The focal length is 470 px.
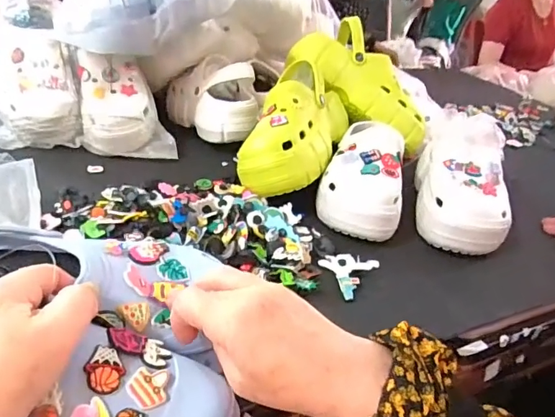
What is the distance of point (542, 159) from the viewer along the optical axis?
1.046 meters

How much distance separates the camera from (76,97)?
2.373 feet

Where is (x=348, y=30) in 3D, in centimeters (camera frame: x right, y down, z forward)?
(12.0, -30.2, 81.1)

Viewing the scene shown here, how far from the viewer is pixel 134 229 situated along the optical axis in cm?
53.9

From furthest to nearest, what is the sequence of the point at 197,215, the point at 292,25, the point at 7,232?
the point at 292,25 → the point at 197,215 → the point at 7,232

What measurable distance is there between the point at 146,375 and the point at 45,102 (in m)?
0.553

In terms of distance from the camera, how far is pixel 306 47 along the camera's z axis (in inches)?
30.19

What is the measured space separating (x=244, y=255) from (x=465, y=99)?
4.191 feet

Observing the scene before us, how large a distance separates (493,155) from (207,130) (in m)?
0.442

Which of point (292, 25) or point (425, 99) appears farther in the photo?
point (425, 99)

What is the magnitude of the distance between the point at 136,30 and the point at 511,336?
62.9 centimetres

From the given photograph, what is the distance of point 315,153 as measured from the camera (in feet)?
2.098

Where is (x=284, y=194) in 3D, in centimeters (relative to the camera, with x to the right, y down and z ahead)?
(0.8, -1.8, 60.9)

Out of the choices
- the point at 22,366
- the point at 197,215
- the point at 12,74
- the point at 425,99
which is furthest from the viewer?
the point at 425,99

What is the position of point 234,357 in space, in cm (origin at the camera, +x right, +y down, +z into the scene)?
(-2.5, 8.6, 26.8)

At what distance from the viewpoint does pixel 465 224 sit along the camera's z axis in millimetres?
586

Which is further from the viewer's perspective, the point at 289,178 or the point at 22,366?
the point at 289,178

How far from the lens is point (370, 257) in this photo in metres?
0.579

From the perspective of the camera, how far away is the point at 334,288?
1.739 ft

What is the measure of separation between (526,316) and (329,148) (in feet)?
1.077

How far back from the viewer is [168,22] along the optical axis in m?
0.672

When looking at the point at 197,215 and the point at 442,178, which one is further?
the point at 442,178

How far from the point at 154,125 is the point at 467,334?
0.535 m
